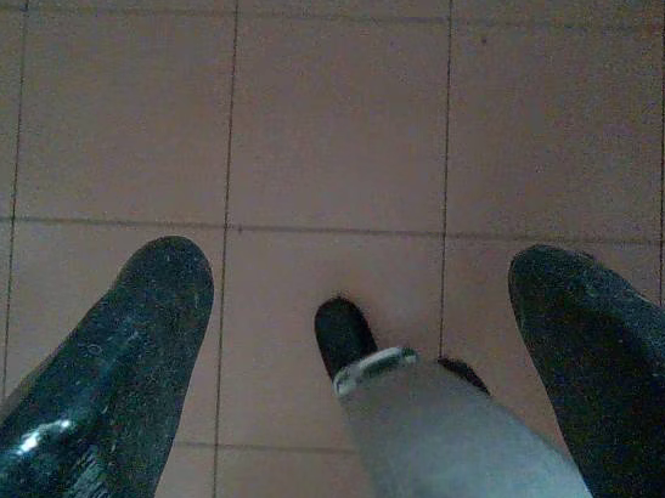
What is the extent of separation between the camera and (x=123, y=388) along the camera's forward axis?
62 millimetres

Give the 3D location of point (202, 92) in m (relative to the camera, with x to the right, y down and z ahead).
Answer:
(-0.175, -0.210, 0.657)

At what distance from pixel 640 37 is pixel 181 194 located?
65.4 cm

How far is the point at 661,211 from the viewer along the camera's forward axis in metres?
0.647

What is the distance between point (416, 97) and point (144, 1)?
393mm

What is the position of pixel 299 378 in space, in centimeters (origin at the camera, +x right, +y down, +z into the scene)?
(-4.3, 17.2, 64.9)

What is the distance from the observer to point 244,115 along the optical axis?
65.5 cm

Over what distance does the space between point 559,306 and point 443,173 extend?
589 mm

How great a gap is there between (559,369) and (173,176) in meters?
0.634

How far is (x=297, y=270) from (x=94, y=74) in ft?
1.258

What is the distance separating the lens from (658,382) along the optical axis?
2.40 inches

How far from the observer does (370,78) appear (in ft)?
2.147

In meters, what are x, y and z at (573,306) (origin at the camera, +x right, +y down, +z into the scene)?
(0.039, 0.009, 0.079)

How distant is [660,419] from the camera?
0.061 metres

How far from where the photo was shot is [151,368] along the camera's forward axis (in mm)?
70

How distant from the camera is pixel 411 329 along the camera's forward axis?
64.8 centimetres

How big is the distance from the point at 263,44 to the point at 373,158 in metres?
0.215

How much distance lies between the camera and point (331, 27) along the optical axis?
0.656m
